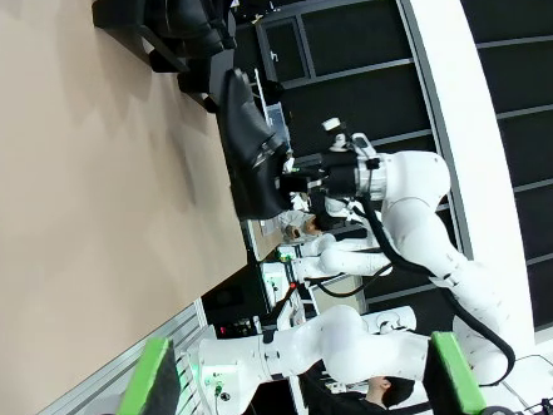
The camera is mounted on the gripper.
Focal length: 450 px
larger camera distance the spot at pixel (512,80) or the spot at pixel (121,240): The spot at pixel (512,80)
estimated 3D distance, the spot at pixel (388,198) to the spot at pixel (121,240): 0.48 m
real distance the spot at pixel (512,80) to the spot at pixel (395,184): 4.23 m
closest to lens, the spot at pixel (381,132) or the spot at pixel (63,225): The spot at pixel (63,225)
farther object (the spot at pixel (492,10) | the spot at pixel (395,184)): The spot at pixel (492,10)
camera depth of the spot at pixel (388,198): 0.80 m
